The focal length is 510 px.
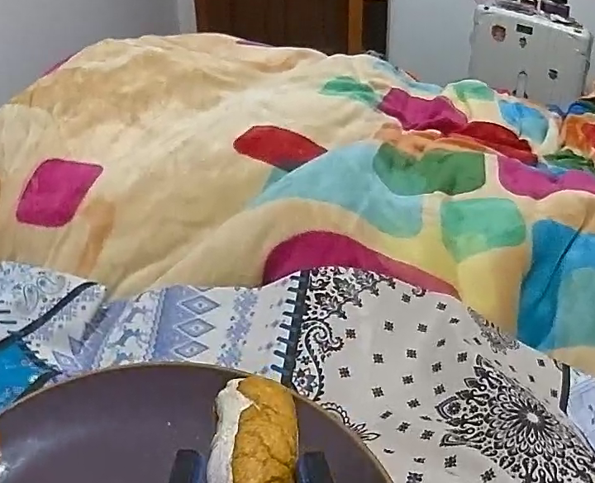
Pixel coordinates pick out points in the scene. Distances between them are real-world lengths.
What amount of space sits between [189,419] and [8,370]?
0.179 meters

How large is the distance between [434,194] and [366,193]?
0.087 m

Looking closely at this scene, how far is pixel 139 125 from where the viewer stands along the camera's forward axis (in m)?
0.568

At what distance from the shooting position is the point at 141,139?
0.536 metres

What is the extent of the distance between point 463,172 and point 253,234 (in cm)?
26.2

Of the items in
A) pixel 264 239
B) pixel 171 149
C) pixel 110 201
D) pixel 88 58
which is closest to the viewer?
pixel 264 239

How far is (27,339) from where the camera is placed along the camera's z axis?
349 millimetres

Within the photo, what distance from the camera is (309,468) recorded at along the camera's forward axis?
101 mm

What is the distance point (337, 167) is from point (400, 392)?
0.745 feet

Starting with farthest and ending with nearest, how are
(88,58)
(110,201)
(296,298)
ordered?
(88,58), (110,201), (296,298)

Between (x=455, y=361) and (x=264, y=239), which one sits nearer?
(x=455, y=361)

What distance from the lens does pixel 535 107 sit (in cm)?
86.3

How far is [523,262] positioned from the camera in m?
0.386

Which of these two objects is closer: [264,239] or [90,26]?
[264,239]

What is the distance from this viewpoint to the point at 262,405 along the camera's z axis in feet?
0.384

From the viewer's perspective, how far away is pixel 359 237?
1.185 ft

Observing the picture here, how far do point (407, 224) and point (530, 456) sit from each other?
249 millimetres

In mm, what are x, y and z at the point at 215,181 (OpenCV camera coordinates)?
(-74, -56, 464)

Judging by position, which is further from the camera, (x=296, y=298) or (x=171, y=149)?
(x=171, y=149)

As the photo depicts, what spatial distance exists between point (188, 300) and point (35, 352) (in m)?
0.127

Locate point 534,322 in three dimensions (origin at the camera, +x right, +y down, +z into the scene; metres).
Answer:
(0.189, 0.056, 0.372)

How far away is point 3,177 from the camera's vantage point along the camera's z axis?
1.770ft

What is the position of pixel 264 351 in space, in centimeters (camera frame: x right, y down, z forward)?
(-1.9, 6.6, 30.2)
